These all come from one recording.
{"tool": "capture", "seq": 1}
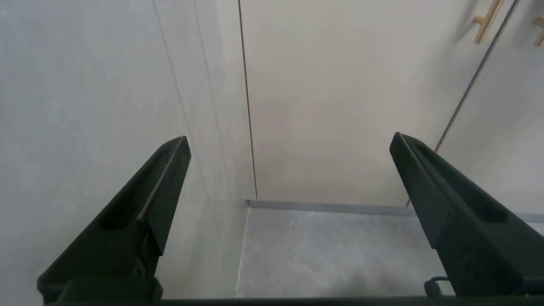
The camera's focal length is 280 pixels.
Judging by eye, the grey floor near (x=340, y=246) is 75 cm from the camera.
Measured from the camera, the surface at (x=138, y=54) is 22 cm away.
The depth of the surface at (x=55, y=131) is 15 cm.
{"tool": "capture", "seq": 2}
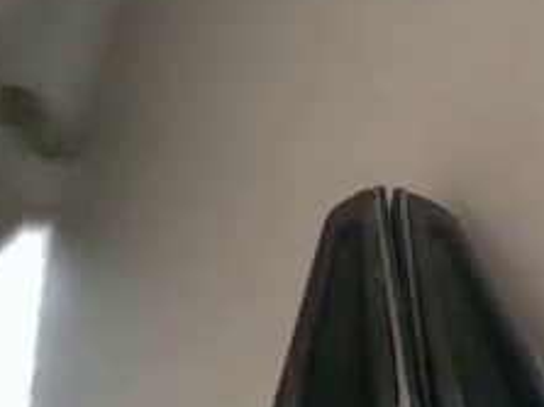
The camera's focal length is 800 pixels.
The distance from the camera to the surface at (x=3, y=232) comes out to 63 cm.
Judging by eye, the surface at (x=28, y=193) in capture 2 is 64 cm from the camera.
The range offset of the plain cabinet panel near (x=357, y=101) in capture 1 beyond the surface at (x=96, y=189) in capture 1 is 33 cm.
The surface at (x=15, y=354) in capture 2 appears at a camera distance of 72 cm.
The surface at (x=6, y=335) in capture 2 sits 73 cm from the camera.
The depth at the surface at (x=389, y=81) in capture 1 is 48 cm.
